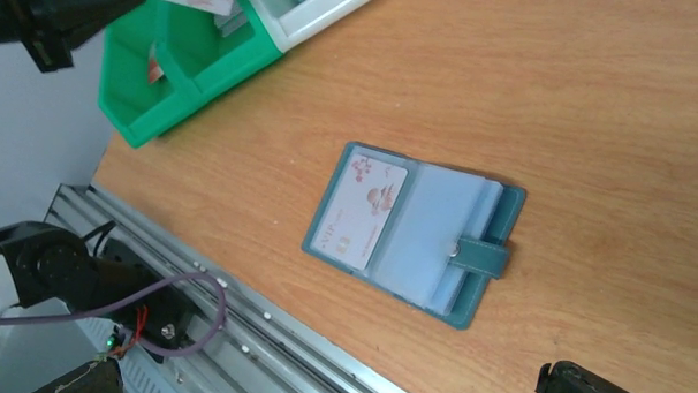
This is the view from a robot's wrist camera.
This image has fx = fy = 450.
Would a small rightward step of the gripper, as seen by the wrist camera, shrink its side-to-side gap to the tab clasp?

Yes.

Which vertical edge of the picture, left or right, is furthest from the tab clasp?

Left.

